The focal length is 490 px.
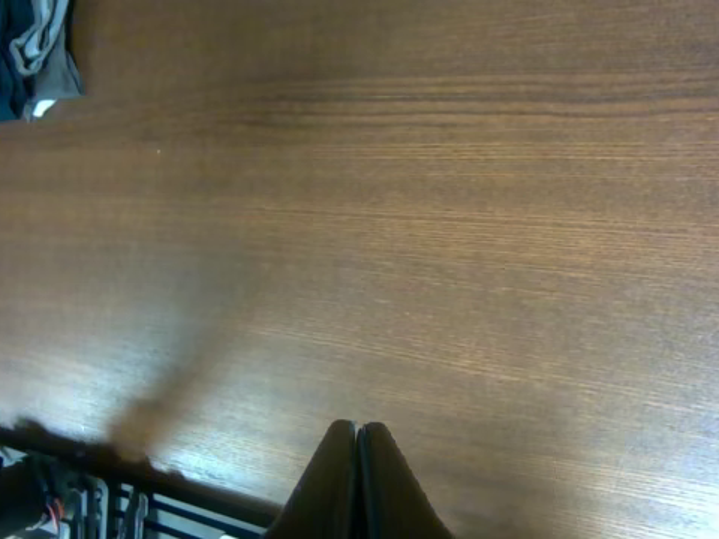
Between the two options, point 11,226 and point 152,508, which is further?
point 11,226

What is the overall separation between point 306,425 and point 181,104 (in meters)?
0.307

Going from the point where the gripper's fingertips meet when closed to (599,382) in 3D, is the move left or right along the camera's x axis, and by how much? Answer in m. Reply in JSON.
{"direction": "right", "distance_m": 0.156}

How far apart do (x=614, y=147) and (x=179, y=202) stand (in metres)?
0.355

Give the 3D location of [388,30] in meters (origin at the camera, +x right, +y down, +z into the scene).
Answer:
(0.022, -0.182, 0.368)

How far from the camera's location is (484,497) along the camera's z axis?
34.1cm

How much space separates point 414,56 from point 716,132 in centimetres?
20.2

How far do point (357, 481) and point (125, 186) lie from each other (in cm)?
47.1

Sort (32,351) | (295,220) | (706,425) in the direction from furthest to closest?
(32,351)
(295,220)
(706,425)

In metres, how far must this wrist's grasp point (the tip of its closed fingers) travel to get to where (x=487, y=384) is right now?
0.265

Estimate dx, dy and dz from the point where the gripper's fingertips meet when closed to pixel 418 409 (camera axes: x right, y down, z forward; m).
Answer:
(0.044, 0.069, 0.264)

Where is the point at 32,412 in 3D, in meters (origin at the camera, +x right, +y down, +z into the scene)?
(-0.355, 0.155, 0.520)

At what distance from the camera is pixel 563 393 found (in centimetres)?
32.2

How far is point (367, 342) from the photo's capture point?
37.4 cm

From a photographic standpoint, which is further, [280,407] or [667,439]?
[280,407]

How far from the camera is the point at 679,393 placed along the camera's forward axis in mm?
297

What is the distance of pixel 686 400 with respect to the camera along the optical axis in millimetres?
295

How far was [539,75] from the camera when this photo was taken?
1.075ft

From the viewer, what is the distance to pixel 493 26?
339mm

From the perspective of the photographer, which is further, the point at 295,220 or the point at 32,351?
the point at 32,351

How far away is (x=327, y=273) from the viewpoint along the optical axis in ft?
1.269

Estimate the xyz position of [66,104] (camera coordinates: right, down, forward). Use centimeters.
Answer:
(-30.6, -17.3, 50.1)

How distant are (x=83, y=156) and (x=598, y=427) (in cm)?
51.9

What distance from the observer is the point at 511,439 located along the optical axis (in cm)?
33.4

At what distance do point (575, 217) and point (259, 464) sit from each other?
31.5 centimetres

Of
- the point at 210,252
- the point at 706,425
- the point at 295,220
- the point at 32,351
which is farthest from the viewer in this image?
the point at 32,351

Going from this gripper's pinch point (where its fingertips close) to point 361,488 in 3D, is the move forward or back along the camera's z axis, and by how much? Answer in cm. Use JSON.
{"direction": "back", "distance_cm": 2.4}
